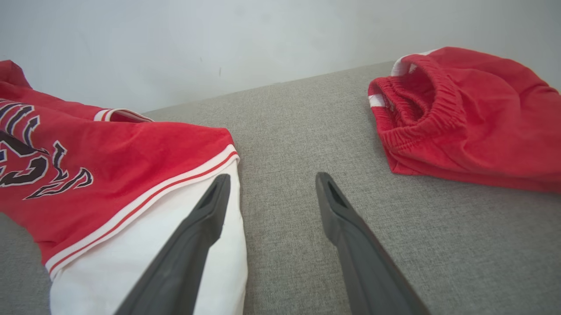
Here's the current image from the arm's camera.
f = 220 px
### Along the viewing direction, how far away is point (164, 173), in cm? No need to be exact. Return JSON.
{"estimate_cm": 19}

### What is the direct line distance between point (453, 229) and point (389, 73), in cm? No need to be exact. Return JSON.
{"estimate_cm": 23}

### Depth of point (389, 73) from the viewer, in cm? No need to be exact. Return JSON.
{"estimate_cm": 29}

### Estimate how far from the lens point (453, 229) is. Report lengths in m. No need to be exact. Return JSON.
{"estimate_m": 0.12}

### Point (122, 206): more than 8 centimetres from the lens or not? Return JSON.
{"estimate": true}

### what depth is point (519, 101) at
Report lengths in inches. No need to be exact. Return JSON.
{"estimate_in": 6}

